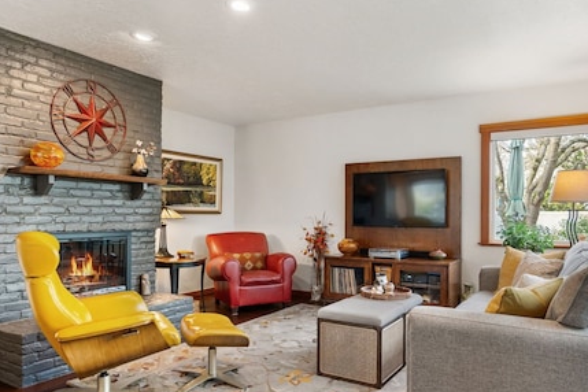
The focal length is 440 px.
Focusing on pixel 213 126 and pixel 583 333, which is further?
pixel 213 126

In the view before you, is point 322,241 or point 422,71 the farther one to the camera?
point 322,241

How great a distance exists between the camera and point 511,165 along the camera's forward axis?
15.8 ft

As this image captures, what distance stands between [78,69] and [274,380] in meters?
2.98

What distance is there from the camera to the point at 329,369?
2.97 m

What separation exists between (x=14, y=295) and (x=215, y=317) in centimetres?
153

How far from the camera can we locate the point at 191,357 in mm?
3401

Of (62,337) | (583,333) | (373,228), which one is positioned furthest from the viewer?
(373,228)

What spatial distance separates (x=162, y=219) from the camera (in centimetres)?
527

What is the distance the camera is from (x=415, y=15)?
2.99 metres

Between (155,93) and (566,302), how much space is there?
395 cm

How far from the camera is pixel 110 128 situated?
4.03 metres

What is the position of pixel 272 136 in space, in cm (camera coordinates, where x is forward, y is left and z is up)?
(641, 31, 85)

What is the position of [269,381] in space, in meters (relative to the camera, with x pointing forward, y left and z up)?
(2.90, 0.16, -1.25)

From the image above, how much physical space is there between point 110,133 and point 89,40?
838 millimetres

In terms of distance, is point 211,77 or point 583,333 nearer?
point 583,333

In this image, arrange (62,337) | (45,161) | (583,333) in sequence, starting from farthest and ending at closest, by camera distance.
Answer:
(45,161)
(62,337)
(583,333)

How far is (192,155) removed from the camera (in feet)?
19.6

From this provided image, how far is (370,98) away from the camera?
5.13 meters

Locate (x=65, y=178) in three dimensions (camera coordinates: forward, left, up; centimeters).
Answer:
(359, 184, 13)

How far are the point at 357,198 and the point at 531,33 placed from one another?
282 centimetres

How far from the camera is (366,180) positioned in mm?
5546

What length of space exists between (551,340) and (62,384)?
9.62 ft
